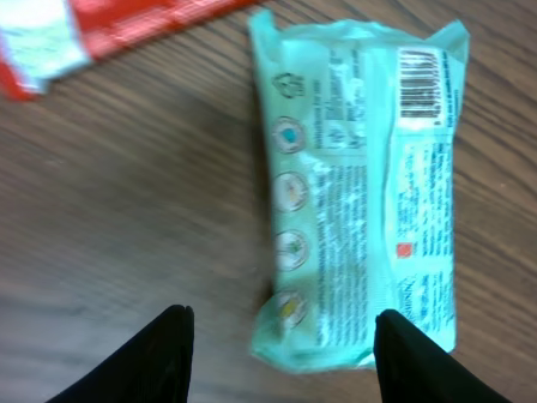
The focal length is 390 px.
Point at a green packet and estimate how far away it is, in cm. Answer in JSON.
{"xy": [360, 84], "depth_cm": 13.1}
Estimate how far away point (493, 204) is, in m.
0.17
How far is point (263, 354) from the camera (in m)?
0.15
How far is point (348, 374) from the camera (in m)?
0.17
